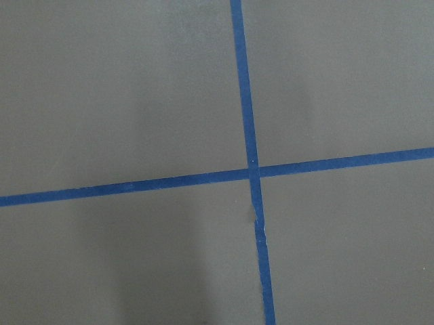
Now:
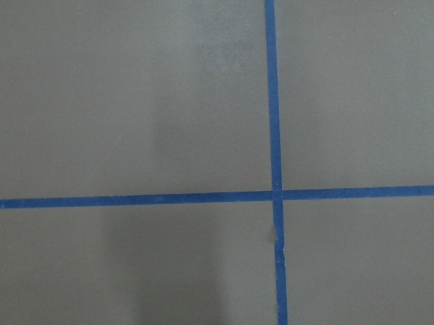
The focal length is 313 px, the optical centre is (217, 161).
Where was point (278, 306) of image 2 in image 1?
[262, 286]
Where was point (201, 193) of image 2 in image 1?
[174, 177]
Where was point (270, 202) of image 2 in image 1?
[247, 180]
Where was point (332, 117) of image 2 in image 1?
[307, 84]
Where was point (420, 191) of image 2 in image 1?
[402, 157]
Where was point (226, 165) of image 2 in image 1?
[197, 145]
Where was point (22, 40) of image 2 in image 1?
out of view
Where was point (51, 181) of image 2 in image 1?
[10, 177]
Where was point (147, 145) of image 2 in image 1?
[110, 130]
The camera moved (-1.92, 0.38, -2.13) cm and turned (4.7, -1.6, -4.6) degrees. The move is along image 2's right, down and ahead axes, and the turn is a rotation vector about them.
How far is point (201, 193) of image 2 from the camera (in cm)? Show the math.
Match in image 1: (174, 177)
Lens distortion: small
Corrected for the turn = (174, 177) rotated by (-4.7, 1.6, 4.6) degrees = (180, 200)
Disparity in x = 180 - 201 = -21 px
Pixels from centre = 180 - 217 = -37 px
Depth = (focal length * move right - pixels from centre * move ahead) / disparity = (313 * (-1.92) - (-37) * (-2.13)) / (-21) = (-600.96 - 78.81) / (-21) = -679.77 / (-21) = 32.4 cm
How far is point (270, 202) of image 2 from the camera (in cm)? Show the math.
Match in image 1: (247, 180)
Lens distortion: small
Corrected for the turn = (247, 180) rotated by (-4.7, 1.6, 4.6) degrees = (253, 209)
Disparity in x = 253 - 270 = -17 px
Pixels from centre = 253 - 217 = 36 px
Depth = (focal length * move right - pixels from centre * move ahead) / disparity = (313 * (-1.92) - 36 * (-2.13)) / (-17) = (-600.96 - (-76.68)) / (-17) = -524.28 / (-17) = 30.8 cm
